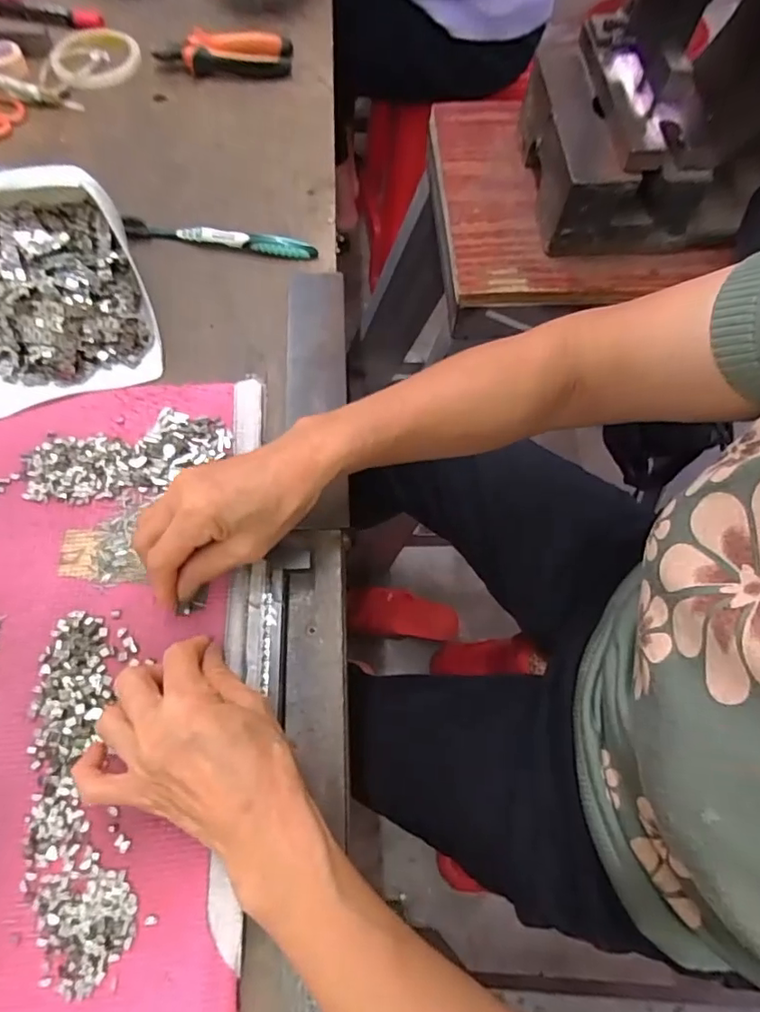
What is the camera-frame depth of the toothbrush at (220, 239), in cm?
51.8
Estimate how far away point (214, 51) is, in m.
0.614
